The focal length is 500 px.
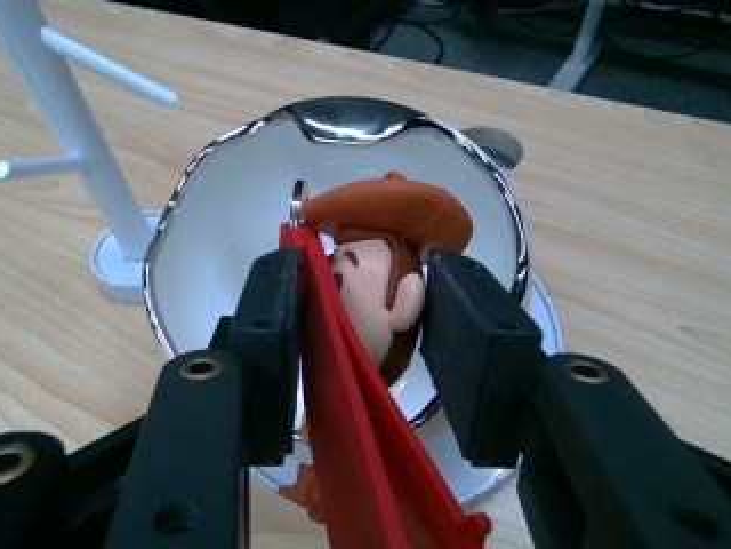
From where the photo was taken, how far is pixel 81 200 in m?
0.324

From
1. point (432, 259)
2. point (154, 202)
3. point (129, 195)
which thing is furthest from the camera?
point (154, 202)

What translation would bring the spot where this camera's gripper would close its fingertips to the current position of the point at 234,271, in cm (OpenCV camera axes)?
(-6.0, -0.8, 11.1)

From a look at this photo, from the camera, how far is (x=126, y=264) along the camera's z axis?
0.883 ft

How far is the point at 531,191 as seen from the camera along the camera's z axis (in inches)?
12.25

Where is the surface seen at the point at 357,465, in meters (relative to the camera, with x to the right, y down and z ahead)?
(-0.001, 0.026, 0.068)

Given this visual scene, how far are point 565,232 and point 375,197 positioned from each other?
0.697ft

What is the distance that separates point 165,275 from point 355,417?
0.429ft

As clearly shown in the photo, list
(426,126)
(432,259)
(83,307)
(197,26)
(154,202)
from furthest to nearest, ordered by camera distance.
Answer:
1. (197,26)
2. (154,202)
3. (83,307)
4. (426,126)
5. (432,259)

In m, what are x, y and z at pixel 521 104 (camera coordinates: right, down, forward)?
(0.111, -0.122, 0.367)

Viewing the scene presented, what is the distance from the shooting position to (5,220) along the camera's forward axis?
1.034 feet

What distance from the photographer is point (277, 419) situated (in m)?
0.077

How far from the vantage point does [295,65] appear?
416 mm

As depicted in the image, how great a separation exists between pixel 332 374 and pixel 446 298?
0.026 meters

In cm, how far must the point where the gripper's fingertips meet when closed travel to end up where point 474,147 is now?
8.6

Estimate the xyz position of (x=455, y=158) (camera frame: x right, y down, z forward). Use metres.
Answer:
(0.031, -0.040, 0.177)

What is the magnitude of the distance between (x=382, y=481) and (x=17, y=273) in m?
0.313

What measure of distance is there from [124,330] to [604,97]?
1579 mm

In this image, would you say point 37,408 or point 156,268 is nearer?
point 156,268

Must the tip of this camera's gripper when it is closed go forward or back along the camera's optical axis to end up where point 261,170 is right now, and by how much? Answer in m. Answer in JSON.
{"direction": "forward", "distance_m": 0.097}

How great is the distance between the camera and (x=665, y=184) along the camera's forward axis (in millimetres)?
310

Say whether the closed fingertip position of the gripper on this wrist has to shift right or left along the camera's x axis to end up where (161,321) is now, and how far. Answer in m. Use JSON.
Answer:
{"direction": "left", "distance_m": 0.068}

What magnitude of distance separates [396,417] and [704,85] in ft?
5.963

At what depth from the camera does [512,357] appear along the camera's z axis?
0.077 metres

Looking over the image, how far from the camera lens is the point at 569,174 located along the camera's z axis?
1.046 feet

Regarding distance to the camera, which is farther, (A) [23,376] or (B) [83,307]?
(B) [83,307]

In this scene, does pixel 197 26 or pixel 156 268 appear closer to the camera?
pixel 156 268
